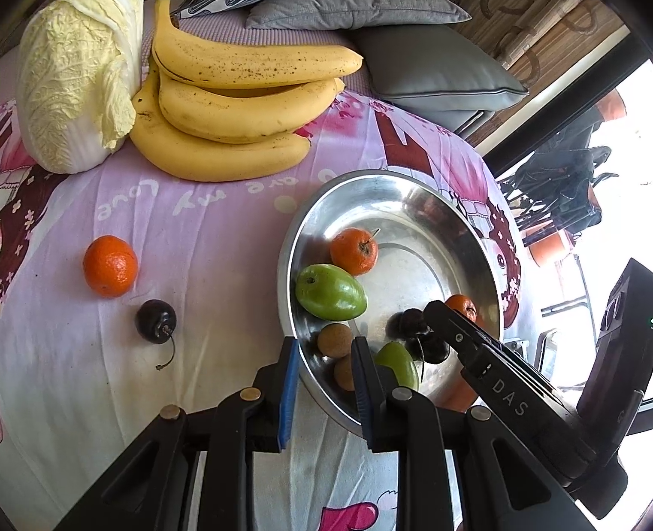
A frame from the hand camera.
Identify the one closer to the camera: the spot at [146, 312] or the spot at [139, 209]. Tell me briefly. Should be the spot at [146, 312].
Along the viewing direction, how far away is the spot at [315, 56], in cm? Tell me briefly. Approximately 15.6 centimetres.
Find how much deeper the spot at [367, 153] is than the spot at [299, 63] in this image. (Unit: cm) Tell me briefly. 12.1 centimetres, approximately.
Camera distance of the spot at [116, 252], in cm? Answer in a sentence. It's roughly 11.8 centimetres from the lens.
